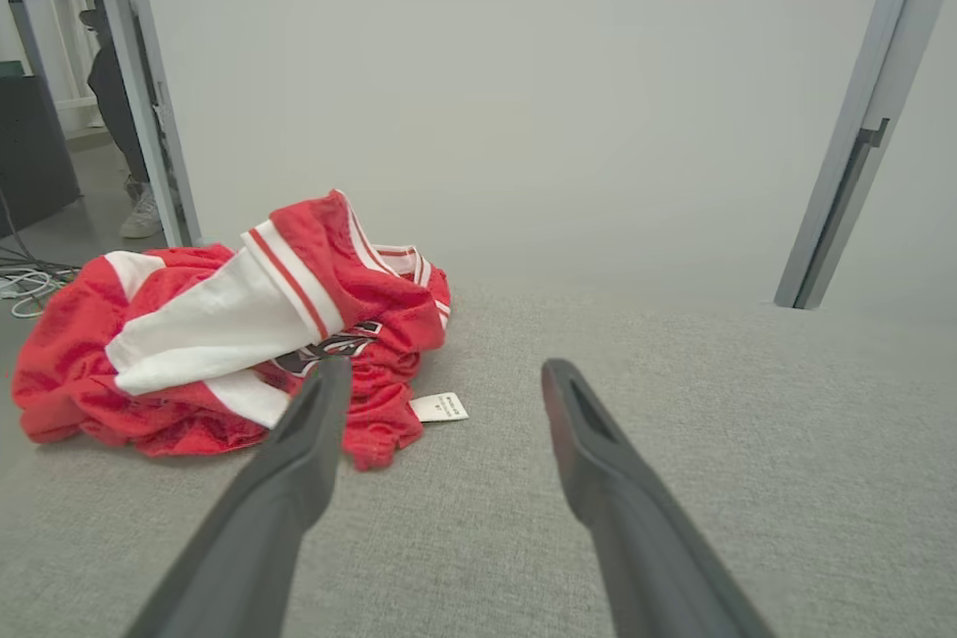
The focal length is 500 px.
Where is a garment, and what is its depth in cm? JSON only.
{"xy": [177, 344], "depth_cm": 25.8}
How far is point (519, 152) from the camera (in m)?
0.719
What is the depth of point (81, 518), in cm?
24.6
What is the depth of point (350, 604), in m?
0.208
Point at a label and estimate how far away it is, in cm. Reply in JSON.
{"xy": [436, 407], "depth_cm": 30.4}
